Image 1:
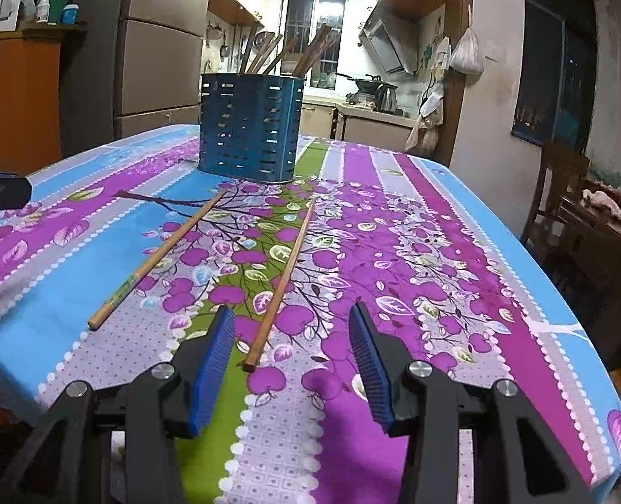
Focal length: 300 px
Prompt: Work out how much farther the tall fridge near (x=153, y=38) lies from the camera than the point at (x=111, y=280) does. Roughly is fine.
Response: 60 centimeters

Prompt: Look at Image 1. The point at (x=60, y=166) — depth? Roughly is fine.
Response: 38 centimeters

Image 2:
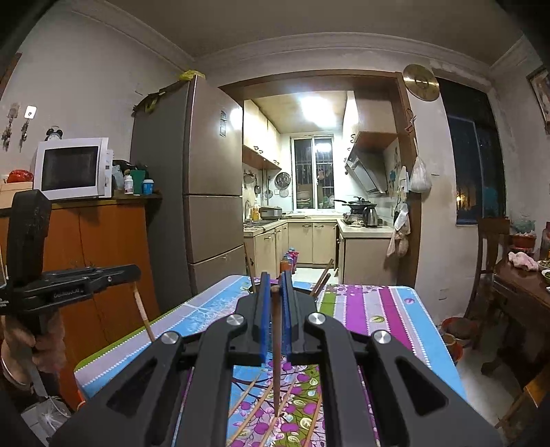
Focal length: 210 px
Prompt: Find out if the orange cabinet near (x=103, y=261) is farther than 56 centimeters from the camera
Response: Yes

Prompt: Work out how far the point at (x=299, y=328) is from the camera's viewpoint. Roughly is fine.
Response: 8 centimeters

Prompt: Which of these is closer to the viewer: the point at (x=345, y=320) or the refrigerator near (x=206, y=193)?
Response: The point at (x=345, y=320)

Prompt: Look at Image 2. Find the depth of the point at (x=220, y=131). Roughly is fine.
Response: 117 centimeters

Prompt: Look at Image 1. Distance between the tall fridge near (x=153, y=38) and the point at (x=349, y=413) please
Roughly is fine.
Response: 122 centimeters

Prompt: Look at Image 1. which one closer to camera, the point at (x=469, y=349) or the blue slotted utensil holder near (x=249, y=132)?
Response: The point at (x=469, y=349)

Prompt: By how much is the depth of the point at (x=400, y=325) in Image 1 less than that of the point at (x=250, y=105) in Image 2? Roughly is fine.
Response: 199 centimeters

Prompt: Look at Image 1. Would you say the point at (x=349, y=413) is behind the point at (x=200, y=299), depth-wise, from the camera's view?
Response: No

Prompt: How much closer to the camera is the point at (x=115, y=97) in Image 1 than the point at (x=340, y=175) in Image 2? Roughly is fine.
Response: 277 centimeters

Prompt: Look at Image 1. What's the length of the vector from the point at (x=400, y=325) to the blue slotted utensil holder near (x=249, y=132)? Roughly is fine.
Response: 30 centimeters

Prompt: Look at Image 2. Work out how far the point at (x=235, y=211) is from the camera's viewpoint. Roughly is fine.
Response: 141 centimeters

